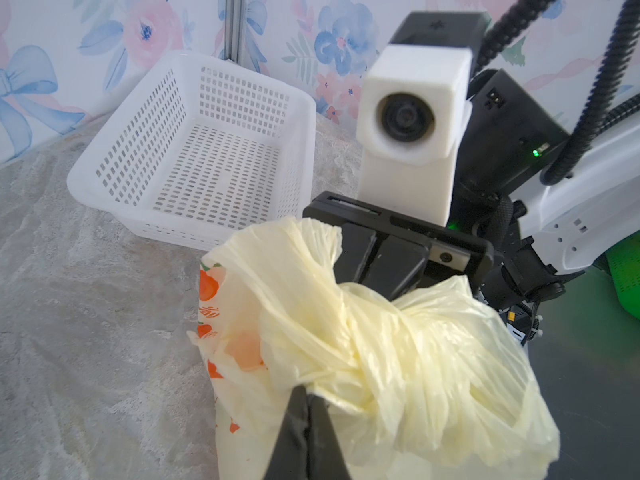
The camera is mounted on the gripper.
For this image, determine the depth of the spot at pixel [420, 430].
8.3 cm or so.
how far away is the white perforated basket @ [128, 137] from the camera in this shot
34.6 cm, roughly.
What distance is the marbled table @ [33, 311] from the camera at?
It's roughly 28.4 cm from the lens.
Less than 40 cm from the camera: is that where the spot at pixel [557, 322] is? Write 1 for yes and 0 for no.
0
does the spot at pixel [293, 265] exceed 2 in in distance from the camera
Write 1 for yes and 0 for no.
1
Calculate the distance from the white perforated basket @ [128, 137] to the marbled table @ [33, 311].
Approximately 22.2 cm.
